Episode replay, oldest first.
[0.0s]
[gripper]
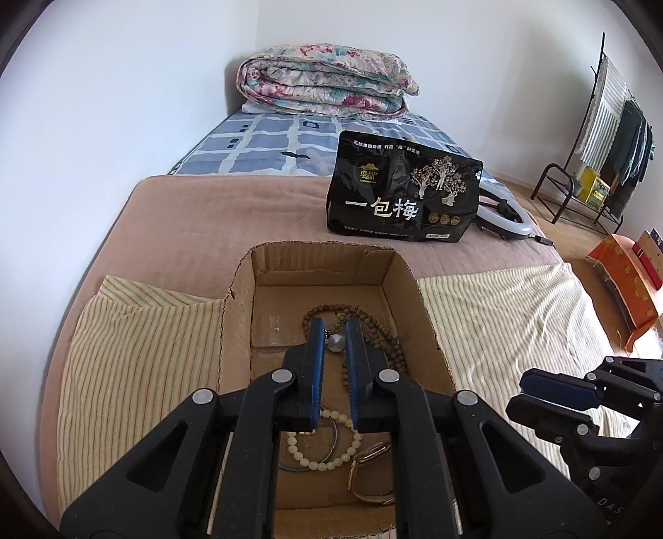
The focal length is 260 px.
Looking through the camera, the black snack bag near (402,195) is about 35.4 cm away.
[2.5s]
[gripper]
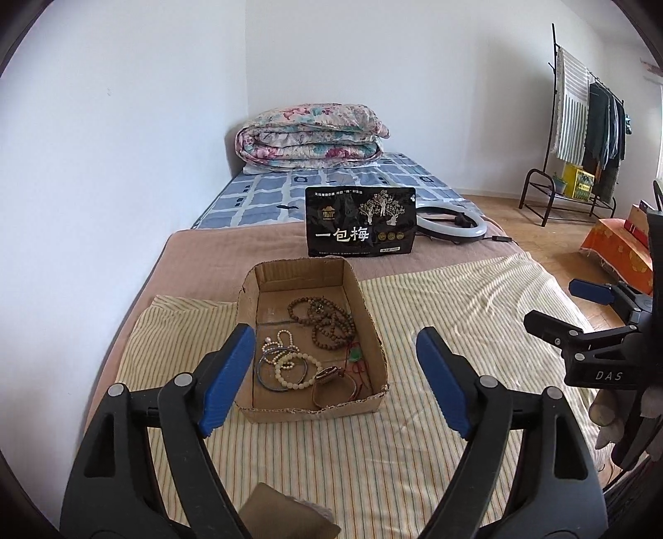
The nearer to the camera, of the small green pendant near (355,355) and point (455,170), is the small green pendant near (355,355).
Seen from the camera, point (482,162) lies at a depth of 171.4 cm.
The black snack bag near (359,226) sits 53.1 cm from the camera.
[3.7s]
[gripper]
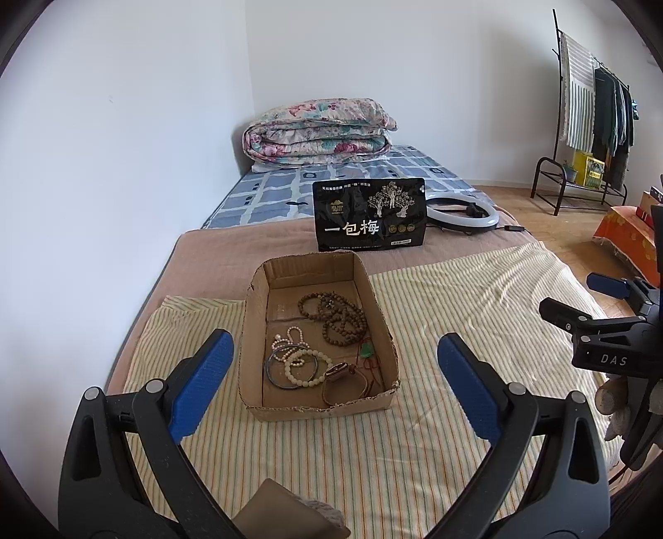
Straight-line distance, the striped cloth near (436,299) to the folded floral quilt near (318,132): 99.8 cm.
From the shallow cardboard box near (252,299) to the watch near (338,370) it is 16.9 cm.
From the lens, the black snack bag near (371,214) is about 51.6 cm away.
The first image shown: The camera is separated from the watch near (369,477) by 15.9 cm.
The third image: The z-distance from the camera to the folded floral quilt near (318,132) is 110.2 cm.
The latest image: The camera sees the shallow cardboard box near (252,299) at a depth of 36.9 cm.
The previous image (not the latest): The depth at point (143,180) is 46.2 cm.
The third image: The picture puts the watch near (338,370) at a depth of 28.7 cm.
